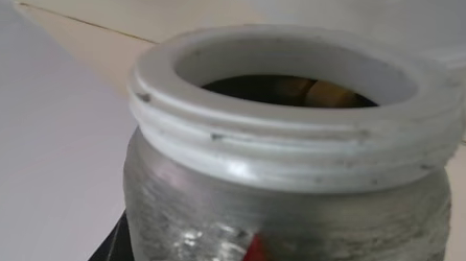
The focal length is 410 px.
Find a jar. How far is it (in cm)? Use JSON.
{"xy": [341, 189], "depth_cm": 5.2}
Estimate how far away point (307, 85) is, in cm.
6.8
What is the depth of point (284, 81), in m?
0.07
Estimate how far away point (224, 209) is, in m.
0.05
